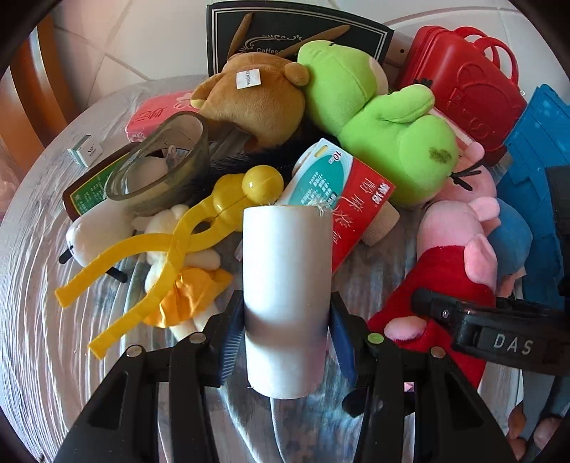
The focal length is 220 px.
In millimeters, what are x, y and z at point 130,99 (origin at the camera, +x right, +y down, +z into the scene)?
(-331, -305, 309)

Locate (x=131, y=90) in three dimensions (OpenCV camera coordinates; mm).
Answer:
(-364, -359, 331)

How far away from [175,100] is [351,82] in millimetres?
211

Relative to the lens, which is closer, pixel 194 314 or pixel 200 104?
pixel 194 314

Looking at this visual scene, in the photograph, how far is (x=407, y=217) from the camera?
0.223m

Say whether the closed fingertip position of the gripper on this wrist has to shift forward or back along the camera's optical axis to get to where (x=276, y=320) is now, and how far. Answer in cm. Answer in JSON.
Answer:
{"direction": "back", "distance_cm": 3.8}

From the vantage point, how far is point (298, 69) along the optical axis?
0.487 ft

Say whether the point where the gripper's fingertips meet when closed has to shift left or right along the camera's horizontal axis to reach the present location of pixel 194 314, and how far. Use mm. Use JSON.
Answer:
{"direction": "left", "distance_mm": 63}

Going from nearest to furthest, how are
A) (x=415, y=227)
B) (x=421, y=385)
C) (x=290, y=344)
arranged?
1. (x=421, y=385)
2. (x=290, y=344)
3. (x=415, y=227)

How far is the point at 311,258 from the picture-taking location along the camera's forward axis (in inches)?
3.75

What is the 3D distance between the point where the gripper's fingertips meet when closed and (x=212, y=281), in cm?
5.5

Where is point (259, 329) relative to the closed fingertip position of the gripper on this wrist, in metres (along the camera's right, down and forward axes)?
(-0.011, 0.006, -0.035)

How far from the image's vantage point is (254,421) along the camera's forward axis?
123mm

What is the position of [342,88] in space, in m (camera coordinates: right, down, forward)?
(0.050, -0.130, 0.150)

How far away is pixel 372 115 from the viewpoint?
15.8 cm

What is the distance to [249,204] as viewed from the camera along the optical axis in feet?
0.531

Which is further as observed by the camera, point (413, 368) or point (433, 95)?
point (433, 95)

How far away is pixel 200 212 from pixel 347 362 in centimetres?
13.5

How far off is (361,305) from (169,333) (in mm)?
161

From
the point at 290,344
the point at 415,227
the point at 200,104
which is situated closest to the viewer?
the point at 290,344

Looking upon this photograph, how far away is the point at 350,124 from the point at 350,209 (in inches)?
3.54

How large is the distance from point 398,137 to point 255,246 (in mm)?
151

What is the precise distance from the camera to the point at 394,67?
307 millimetres

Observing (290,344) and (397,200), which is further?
(397,200)

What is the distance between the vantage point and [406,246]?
206 mm

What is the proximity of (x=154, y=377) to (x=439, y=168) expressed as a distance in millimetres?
224

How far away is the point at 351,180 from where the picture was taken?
0.503ft
